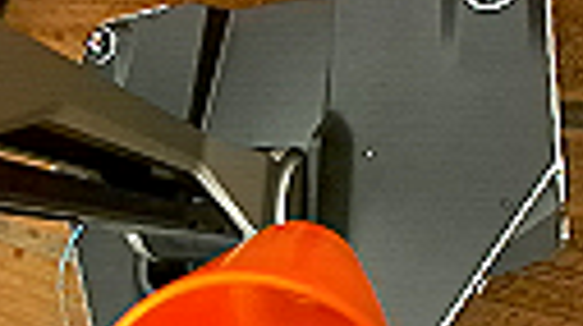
measured depth of the spot at pixel (126, 264) ... 56 cm
distance from camera to the spot at pixel (447, 66) ... 43 cm
additional distance the spot at pixel (571, 277) beyond the spot at pixel (364, 2) ... 9 cm
Distance (the spot at pixel (410, 11), the spot at pixel (447, 66)) ... 8 cm
range to the spot at pixel (6, 144) ... 22 cm
farther target (the spot at pixel (241, 195), the spot at pixel (410, 11)) ... the spot at pixel (410, 11)
